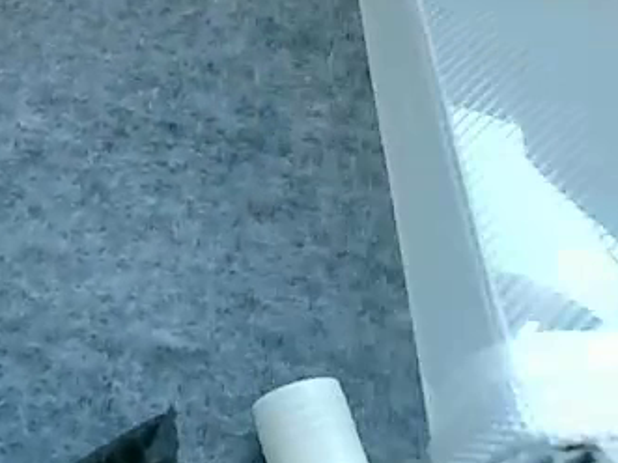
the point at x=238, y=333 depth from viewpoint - 197mm
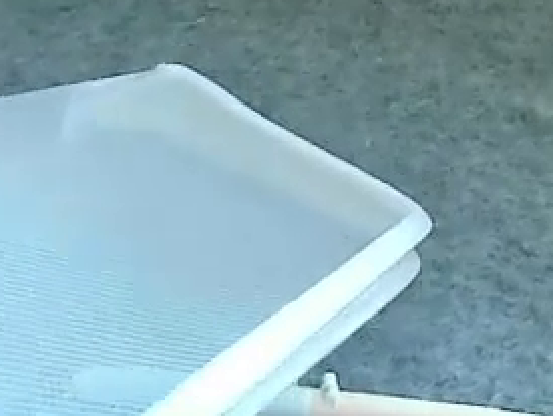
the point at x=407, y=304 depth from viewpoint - 299mm
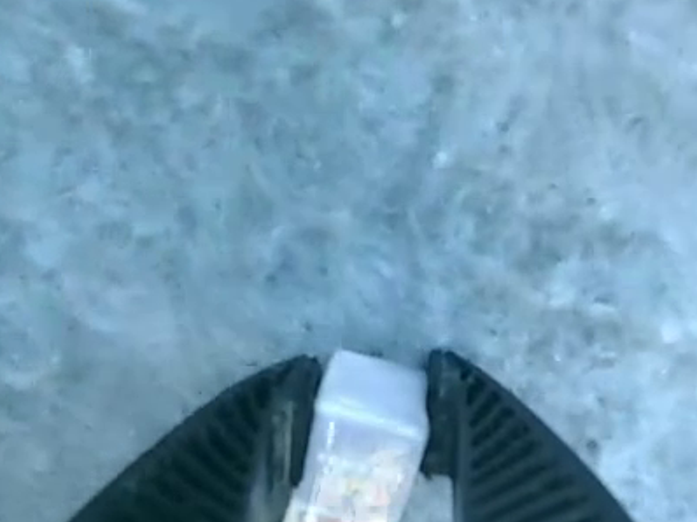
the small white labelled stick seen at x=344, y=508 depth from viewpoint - 116mm
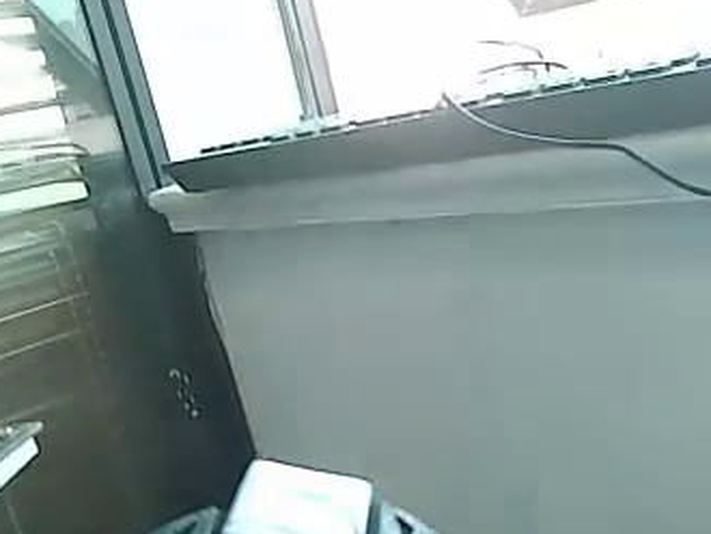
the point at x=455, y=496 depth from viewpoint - 584mm
